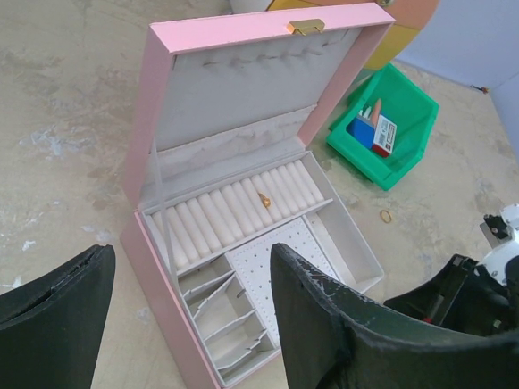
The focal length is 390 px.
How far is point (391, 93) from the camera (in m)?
0.631
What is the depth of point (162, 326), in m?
0.379
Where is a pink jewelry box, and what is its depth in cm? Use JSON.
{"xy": [246, 81], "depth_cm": 31.1}
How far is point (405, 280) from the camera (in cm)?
53.8
